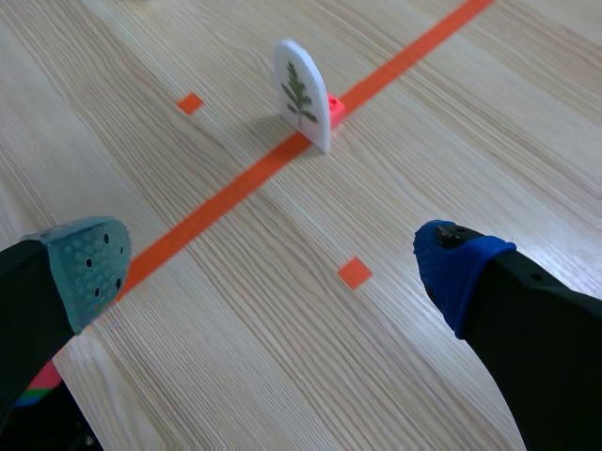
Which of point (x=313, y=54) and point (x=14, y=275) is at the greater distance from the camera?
point (x=313, y=54)
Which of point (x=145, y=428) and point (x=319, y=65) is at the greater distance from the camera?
point (x=319, y=65)
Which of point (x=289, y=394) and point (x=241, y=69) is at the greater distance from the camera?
point (x=241, y=69)
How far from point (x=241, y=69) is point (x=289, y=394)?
11.5 inches
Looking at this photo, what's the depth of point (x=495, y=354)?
3.3 inches
